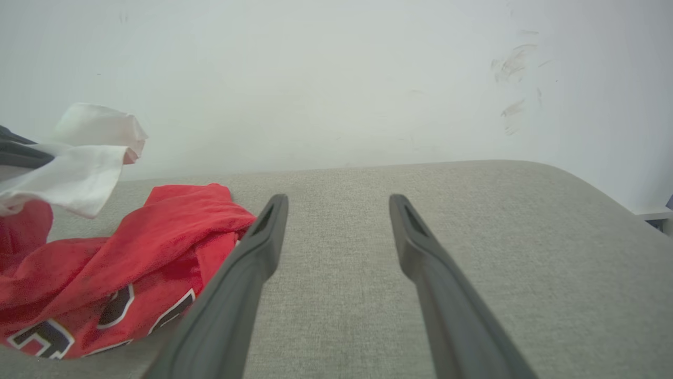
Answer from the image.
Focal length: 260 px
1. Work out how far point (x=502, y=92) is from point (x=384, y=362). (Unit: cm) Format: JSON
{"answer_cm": 55}
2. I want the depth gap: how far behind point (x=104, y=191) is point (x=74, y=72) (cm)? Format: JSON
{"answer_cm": 34}
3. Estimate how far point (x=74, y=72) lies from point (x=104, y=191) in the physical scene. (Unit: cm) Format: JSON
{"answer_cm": 57}
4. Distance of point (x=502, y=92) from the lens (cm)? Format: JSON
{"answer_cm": 51}
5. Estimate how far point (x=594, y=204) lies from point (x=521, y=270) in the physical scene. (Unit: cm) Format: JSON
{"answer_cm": 17}
